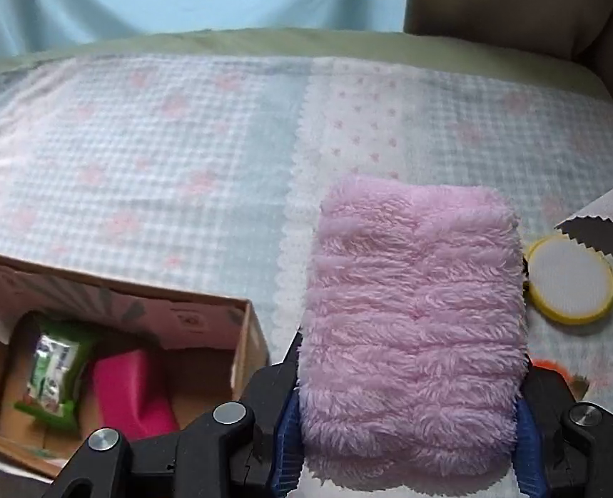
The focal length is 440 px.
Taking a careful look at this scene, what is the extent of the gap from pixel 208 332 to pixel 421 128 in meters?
0.382

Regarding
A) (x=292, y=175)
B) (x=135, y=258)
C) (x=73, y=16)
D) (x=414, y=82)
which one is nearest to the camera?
(x=135, y=258)

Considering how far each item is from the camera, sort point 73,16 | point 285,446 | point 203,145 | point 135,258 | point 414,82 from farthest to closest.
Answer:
1. point 73,16
2. point 414,82
3. point 203,145
4. point 135,258
5. point 285,446

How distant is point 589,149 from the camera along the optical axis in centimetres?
52.6

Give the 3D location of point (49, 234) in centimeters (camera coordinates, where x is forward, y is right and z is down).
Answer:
(50.4, -34.0, -1.2)

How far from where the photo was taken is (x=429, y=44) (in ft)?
2.263

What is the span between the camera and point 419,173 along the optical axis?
51.9cm

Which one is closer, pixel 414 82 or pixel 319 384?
pixel 319 384

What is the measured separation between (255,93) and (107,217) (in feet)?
0.910

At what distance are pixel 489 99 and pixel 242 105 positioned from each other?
0.367m

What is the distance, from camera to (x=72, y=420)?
358 mm

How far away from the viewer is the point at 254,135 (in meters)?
0.571

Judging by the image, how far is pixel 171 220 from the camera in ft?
1.648

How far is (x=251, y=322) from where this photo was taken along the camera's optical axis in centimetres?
33.1

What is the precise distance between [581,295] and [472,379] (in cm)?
39.4

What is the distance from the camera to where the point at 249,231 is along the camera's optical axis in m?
0.488

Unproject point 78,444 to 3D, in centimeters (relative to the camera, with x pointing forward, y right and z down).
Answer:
(36.0, -23.4, 18.9)

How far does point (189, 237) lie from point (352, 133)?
248 millimetres

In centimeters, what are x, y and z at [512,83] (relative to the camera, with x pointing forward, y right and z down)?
(60.6, 31.7, -26.5)

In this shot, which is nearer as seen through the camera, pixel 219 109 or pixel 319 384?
pixel 319 384

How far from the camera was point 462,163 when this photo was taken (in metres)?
0.525

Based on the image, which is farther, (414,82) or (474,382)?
(414,82)

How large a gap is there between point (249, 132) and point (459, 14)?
17.88 inches
